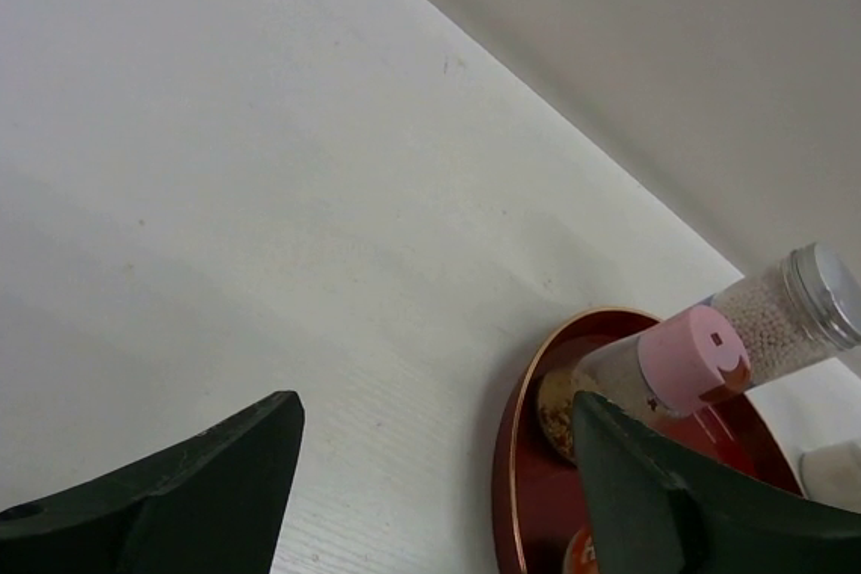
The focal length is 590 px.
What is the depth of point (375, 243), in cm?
33.8
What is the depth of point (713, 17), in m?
0.47
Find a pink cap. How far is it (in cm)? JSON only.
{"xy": [694, 360], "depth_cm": 27.5}
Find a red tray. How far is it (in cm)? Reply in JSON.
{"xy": [540, 500], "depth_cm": 32.3}
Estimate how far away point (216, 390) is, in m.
0.25
